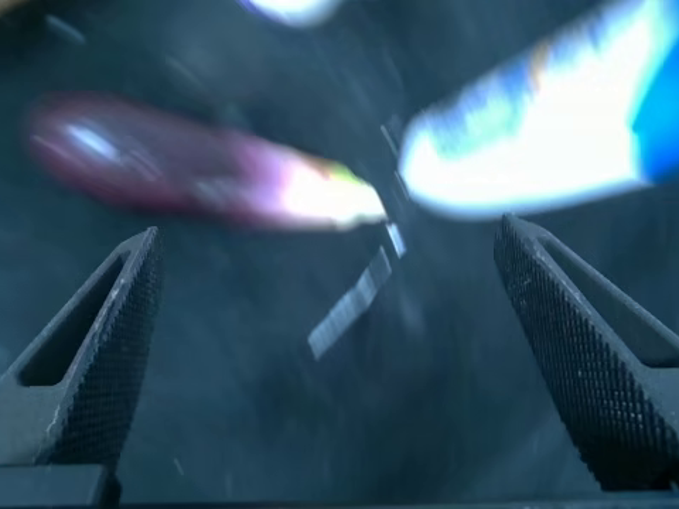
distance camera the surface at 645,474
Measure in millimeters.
77 mm

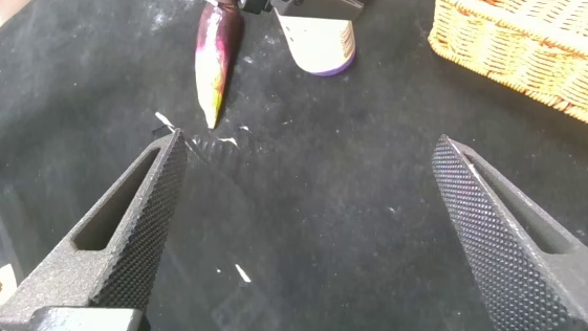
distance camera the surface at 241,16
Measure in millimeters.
425 mm

